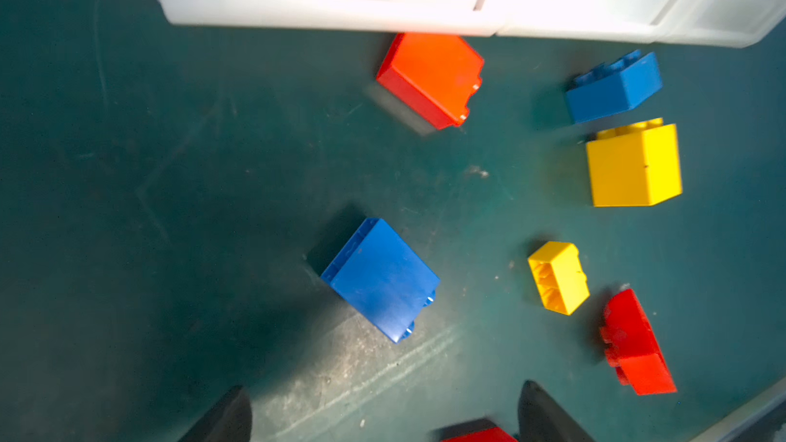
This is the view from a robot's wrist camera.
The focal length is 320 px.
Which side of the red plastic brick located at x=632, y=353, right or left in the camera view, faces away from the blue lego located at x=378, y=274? Right
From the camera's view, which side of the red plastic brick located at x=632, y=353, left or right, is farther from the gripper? Right
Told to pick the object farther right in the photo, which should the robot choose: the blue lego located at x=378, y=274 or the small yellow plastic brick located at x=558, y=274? The small yellow plastic brick
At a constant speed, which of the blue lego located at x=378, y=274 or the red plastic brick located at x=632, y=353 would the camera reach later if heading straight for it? The red plastic brick
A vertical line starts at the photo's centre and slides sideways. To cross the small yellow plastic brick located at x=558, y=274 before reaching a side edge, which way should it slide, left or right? Right
